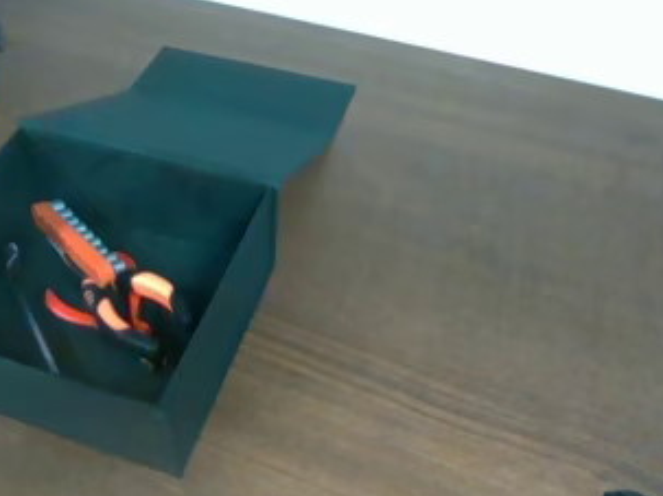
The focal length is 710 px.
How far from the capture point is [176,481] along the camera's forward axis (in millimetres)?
412

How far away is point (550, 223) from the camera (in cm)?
59.0

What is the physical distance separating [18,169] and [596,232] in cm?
44.8

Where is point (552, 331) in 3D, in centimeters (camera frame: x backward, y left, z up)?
(-51.7, -15.3, -5.9)

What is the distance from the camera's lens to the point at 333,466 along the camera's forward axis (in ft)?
1.41

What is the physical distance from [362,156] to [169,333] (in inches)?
9.85

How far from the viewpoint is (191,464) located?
420mm

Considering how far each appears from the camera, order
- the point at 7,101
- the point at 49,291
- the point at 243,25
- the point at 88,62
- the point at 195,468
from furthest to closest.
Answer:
1. the point at 243,25
2. the point at 88,62
3. the point at 7,101
4. the point at 49,291
5. the point at 195,468

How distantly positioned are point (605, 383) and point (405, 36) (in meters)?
0.42

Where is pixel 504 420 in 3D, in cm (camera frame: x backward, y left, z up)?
(-46.4, -10.8, -11.0)

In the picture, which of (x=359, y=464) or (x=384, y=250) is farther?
(x=384, y=250)

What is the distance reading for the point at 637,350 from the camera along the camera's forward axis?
0.51 m

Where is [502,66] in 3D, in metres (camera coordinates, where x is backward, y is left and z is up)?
(-0.740, -0.168, 0.182)

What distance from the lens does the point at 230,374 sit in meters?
0.47

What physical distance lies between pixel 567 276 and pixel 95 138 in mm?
363

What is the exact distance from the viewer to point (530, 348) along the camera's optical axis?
1.654 ft

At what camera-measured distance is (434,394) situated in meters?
0.47

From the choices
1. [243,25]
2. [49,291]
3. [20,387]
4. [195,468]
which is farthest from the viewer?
[243,25]

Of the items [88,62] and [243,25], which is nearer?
[88,62]

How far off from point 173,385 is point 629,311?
340 mm

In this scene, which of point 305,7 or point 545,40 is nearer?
point 545,40

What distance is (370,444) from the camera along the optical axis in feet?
1.45

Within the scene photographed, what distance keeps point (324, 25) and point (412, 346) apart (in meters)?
0.42
